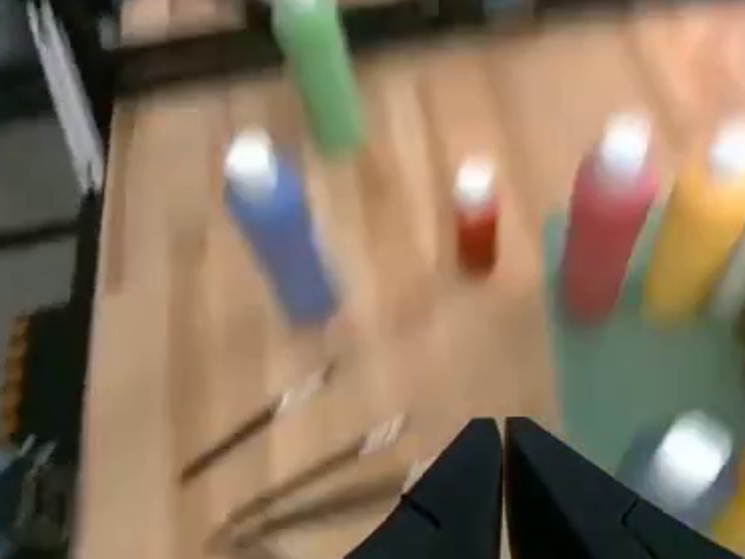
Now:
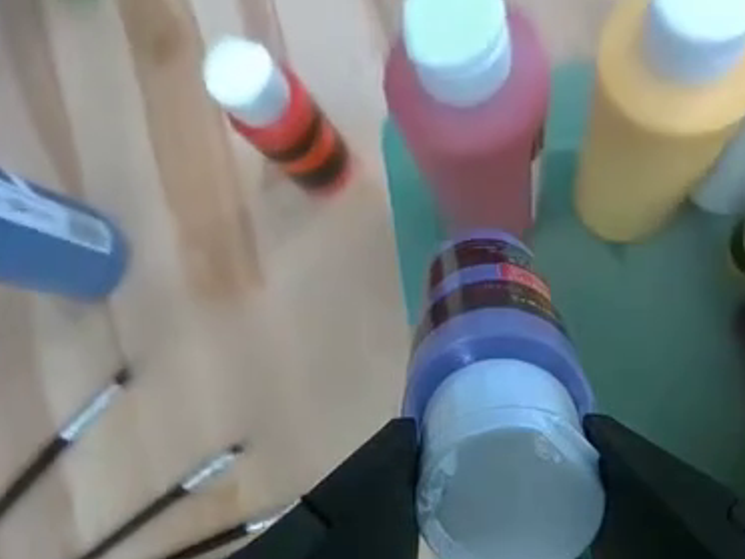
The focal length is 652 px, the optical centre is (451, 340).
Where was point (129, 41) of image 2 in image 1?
[358, 184]
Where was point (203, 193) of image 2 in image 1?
[396, 270]
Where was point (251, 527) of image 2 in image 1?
[406, 479]
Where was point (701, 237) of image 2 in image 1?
[713, 329]
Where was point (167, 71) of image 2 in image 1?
[380, 202]
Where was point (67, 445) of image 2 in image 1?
[275, 414]
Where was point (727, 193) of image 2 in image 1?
[733, 292]
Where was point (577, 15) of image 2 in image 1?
hidden
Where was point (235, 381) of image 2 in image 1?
[405, 383]
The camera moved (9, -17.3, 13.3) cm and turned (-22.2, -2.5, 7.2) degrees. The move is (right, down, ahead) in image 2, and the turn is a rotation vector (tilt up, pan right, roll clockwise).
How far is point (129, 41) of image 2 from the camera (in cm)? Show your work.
In image 1: (358, 184)
Lens distortion: small
Corrected for the turn = (358, 184) rotated by (22.2, 2.5, -7.2) degrees = (332, -110)
Disparity in x = 332 − 129 = 203 px
Pixels from centre = 332 − 451 = -119 px
Depth = (focal length × move right − pixels from centre × move ahead) ÷ disparity = (652 × 9 − (-119) × 13.3) ÷ 203 = (5868 − (-1582.7)) ÷ 203 = 7450.7 ÷ 203 = 36.7 cm
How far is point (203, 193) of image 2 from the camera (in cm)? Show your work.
In image 1: (396, 270)
Lens distortion: small
Corrected for the turn = (396, 270) rotated by (22.2, 2.5, -7.2) degrees = (393, -3)
Disparity in y = -3 − 193 = -196 px
Pixels from centre = -3 − 340 = -343 px
Depth = (focal length × move down − pixels from centre × move ahead) ÷ disparity = (652 × (-17.3) − (-343) × 13.3) ÷ (-196) = (-11279.6 − (-4561.9)) ÷ (-196) = -6717.7 ÷ (-196) = 34.3 cm
